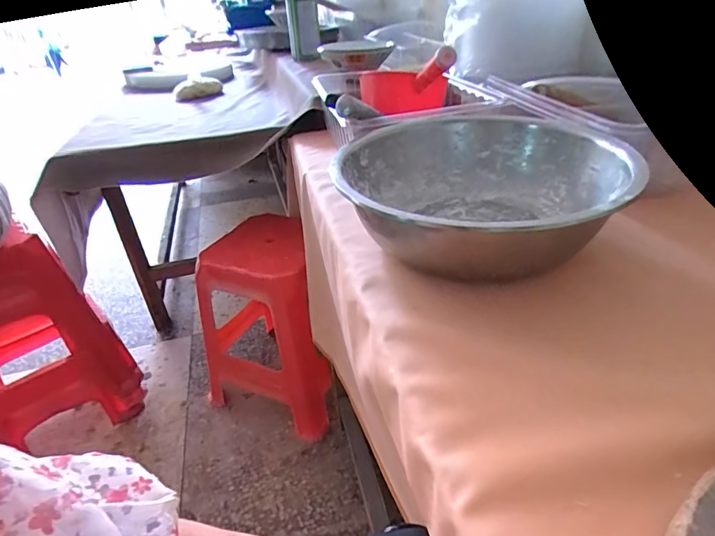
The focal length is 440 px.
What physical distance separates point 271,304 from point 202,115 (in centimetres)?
64.5

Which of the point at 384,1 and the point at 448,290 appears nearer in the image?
the point at 448,290

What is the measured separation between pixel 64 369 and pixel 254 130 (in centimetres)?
77.3

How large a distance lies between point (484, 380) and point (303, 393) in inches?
36.03

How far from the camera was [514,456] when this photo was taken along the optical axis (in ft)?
1.00

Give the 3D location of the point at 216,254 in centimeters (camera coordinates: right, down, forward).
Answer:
(-33.7, -3.2, 105.0)

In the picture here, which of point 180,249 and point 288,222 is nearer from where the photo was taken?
point 288,222

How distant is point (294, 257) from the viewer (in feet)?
3.23

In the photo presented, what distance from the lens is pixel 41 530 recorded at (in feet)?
0.57

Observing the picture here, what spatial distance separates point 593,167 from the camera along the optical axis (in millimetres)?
544

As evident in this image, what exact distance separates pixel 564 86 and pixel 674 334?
1.594 feet

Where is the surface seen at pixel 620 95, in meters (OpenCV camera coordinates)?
(0.446, -0.293, 0.746)

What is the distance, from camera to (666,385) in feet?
1.14

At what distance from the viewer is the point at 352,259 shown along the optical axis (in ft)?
1.76

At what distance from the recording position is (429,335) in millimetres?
419

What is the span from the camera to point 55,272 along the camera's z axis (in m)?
1.03

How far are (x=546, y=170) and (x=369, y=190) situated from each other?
9.91 inches

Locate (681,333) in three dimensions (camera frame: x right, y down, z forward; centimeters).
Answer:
(29.6, 6.0, 40.2)

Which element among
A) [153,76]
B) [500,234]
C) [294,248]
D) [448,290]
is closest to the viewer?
[500,234]

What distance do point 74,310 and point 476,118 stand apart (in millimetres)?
1038

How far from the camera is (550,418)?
0.33 metres

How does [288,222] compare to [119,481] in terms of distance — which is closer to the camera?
[119,481]

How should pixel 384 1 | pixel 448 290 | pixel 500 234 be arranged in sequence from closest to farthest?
1. pixel 500 234
2. pixel 448 290
3. pixel 384 1
